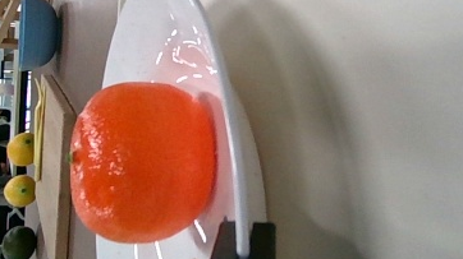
On screen, must the plate near (161, 42) move down or up to reach the orange near (142, 147)?
Down
Considering the gripper fingers open to 0.1 m, is the orange near (142, 147) narrow enough to fit between them? Yes or no?
Yes
The camera is staying still. Which way should the plate near (161, 42) move so it's centred from side to side in the photo?
Right
